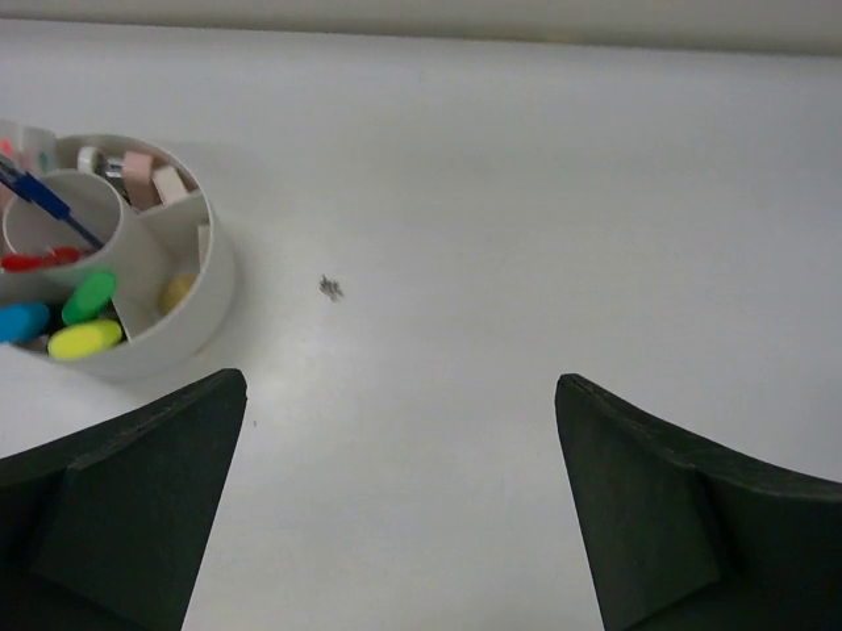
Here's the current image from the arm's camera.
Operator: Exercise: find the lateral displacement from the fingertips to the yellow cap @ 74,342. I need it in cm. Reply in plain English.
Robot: 18.5 cm to the left, roughly.
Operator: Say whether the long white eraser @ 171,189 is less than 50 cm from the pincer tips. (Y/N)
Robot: Y.
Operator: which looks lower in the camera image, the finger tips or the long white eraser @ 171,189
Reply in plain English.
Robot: In the camera image, the finger tips appear lower than the long white eraser @ 171,189.
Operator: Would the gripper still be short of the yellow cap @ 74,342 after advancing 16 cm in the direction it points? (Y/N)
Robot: N.
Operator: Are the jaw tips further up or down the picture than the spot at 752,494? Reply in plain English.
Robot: In the picture, the jaw tips appear further up.
